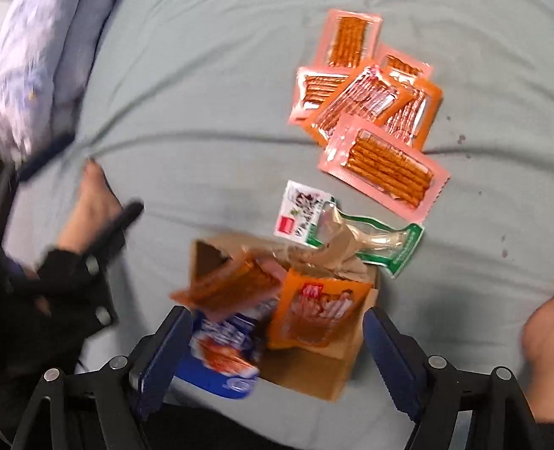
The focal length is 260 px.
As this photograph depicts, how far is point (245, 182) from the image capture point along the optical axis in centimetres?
30.5

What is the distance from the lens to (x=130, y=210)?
18.4 centimetres

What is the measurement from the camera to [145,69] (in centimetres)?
38.0

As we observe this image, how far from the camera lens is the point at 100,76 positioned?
453 mm
